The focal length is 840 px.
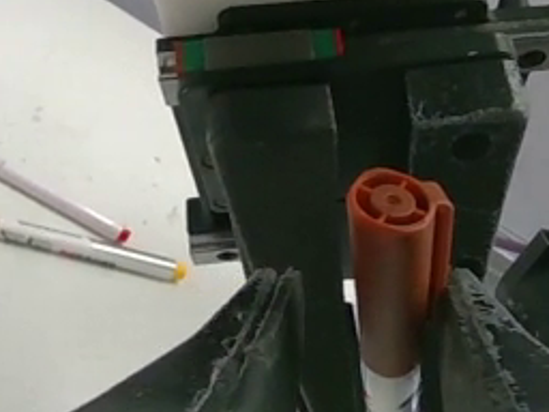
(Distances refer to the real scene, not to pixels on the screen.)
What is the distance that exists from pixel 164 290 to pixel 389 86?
0.31 m

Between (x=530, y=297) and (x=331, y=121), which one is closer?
(x=331, y=121)

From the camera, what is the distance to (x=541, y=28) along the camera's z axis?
15.5 cm

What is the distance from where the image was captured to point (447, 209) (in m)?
0.12

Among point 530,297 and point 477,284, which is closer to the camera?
point 477,284

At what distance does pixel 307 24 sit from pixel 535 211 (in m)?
0.66

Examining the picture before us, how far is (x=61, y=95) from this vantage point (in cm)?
51.6

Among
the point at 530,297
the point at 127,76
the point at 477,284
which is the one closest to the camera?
the point at 477,284

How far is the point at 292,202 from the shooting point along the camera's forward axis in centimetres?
15.1

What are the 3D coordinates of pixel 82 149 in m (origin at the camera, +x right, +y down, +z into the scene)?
(-0.108, -0.033, 0.491)

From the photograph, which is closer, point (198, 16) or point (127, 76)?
point (198, 16)

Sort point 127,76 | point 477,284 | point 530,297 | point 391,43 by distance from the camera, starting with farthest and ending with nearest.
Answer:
point 127,76, point 530,297, point 391,43, point 477,284

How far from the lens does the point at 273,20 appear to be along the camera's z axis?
154 millimetres

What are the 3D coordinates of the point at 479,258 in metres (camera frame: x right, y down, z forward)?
(0.041, 0.010, 0.165)

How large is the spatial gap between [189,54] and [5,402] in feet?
0.79

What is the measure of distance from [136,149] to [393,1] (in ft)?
1.27

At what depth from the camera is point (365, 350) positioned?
0.454ft

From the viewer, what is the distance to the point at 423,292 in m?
0.13

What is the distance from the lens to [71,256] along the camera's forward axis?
0.42 meters

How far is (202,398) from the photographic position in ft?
0.29

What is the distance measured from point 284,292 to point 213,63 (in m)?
0.04

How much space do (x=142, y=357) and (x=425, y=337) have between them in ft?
0.94

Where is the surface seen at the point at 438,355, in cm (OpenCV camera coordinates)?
(2.5, 2.3, 12.8)
